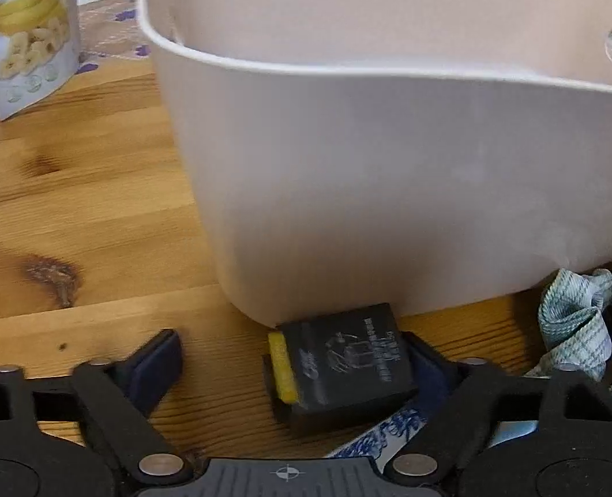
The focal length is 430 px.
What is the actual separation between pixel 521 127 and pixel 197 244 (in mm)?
150

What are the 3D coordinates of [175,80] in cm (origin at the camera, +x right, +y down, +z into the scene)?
(-2.5, -3.2, 7.5)

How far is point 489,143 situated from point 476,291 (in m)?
0.086

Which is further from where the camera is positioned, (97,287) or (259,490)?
(97,287)

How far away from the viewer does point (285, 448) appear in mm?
139

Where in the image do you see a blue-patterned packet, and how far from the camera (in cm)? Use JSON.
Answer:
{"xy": [382, 433], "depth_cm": 12.3}

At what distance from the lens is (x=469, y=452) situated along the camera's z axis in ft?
0.226

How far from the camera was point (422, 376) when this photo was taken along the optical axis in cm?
12.1

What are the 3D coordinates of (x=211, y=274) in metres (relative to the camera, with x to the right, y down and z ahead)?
(-0.041, 0.011, 0.183)

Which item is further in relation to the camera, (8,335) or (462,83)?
(8,335)

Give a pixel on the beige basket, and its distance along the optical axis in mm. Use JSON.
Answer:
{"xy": [405, 159], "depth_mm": 84}

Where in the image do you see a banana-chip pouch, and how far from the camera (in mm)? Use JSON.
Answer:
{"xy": [16, 4], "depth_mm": 211}

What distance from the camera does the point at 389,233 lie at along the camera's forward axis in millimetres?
108

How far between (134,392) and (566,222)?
0.139m

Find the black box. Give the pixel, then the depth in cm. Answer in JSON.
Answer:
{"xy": [345, 367], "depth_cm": 12.7}

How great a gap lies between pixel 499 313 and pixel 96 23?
43.3 cm

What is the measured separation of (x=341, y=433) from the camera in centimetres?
14.1

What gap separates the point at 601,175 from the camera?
10.1 cm

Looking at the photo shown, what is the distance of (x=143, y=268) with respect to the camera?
183mm

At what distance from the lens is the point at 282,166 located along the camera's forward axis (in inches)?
3.32

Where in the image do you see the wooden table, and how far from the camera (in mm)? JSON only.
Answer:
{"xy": [19, 206], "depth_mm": 204}

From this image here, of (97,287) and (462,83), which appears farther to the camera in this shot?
(97,287)
